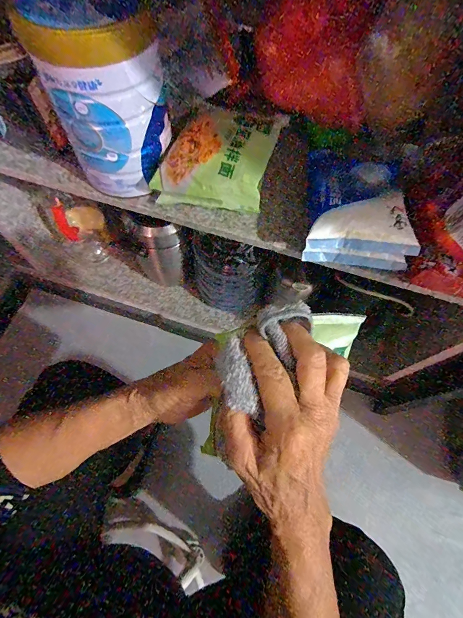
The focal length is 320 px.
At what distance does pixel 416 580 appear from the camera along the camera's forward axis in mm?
635

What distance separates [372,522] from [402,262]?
57.9 centimetres

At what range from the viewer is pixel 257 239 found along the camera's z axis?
1.340 feet

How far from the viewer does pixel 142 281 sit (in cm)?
77.9

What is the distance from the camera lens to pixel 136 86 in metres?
0.320

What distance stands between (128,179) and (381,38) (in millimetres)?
346

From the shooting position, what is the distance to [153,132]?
374 millimetres

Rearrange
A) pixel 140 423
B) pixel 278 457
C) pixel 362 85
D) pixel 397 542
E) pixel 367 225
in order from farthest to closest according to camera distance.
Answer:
pixel 397 542, pixel 362 85, pixel 367 225, pixel 140 423, pixel 278 457

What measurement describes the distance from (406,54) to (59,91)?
38.3 cm

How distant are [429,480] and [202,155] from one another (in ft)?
2.430

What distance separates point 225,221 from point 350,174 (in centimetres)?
17.9

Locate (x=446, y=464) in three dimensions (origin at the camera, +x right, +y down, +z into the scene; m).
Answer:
(0.415, 0.299, 0.620)

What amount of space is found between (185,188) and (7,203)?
43.2 centimetres

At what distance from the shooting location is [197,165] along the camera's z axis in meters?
0.380

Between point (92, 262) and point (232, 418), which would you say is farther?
point (92, 262)

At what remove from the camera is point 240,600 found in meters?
0.285

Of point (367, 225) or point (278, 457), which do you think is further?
point (367, 225)

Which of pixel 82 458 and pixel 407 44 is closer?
pixel 82 458

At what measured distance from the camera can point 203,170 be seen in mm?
378

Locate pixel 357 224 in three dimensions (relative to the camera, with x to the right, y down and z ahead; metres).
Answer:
(0.142, -0.095, 0.356)

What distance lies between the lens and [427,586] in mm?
624

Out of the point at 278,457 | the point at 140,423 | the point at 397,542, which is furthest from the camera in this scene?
the point at 397,542

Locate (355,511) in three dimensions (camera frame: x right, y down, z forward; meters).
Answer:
(0.259, 0.423, 0.675)
